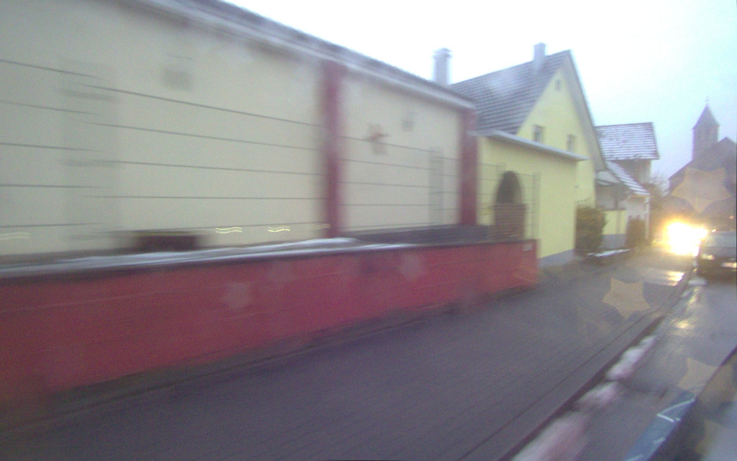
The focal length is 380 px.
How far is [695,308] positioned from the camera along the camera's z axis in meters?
7.34

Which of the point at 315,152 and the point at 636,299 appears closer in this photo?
the point at 315,152

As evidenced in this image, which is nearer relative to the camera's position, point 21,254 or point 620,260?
point 21,254

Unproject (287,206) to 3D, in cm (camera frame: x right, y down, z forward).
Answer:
(-120, -29, 600)

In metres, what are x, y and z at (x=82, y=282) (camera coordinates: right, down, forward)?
(-1.94, 0.38, 2.63)

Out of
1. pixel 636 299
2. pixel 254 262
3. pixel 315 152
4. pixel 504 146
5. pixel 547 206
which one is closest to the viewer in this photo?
pixel 254 262

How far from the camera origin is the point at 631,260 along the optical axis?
15.3m

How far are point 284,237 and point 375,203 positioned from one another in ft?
6.72

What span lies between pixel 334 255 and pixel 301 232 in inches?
80.4

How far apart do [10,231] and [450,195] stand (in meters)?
7.67

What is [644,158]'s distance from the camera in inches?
1177

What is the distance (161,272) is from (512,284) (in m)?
6.17

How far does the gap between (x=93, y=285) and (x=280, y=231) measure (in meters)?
3.31

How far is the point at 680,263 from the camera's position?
593 inches

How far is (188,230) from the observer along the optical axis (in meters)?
4.83

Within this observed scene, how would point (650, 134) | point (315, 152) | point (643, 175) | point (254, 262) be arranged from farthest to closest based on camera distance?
point (650, 134)
point (643, 175)
point (315, 152)
point (254, 262)

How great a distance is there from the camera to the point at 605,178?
2105 centimetres

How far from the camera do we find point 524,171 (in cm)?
1066

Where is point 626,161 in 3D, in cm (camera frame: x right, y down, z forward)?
(2103, -498, 3049)

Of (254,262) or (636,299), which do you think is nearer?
(254,262)

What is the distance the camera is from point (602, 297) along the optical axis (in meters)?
7.49

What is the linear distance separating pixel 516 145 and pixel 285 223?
23.3 ft

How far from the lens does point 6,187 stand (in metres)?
3.77
